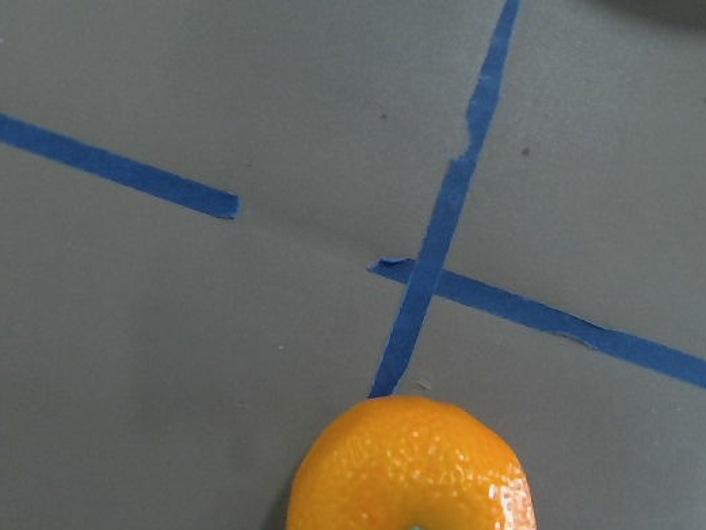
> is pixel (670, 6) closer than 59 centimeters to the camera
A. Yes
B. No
A.
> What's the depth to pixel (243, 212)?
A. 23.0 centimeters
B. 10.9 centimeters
A.
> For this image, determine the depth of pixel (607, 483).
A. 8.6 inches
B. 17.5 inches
A.
